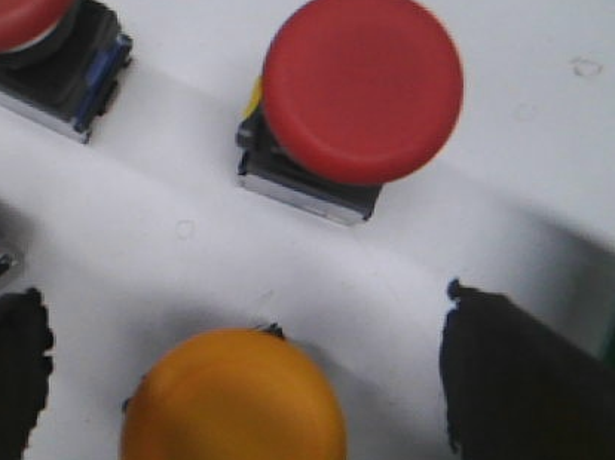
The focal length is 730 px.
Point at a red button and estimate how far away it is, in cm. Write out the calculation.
Location: (363, 80)
Edge pixels: (263, 86), (462, 86)
Apparent size = 462 - 263 = 199 px
True size ≈ 3.8 cm
Depth = focal length × true size / apparent size = 730 × 3.8 / 199 = 13.9 cm
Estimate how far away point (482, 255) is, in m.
0.207
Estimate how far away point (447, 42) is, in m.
0.140
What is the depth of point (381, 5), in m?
0.140
